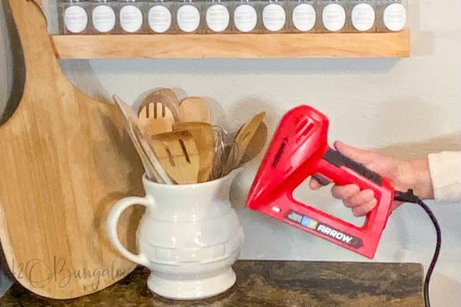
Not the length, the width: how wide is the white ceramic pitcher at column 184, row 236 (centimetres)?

19.4 cm.

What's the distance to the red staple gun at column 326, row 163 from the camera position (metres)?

1.783 m.

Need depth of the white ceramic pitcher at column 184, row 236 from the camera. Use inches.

70.2 in.

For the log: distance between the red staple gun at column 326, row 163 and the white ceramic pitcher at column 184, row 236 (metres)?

0.226 m.

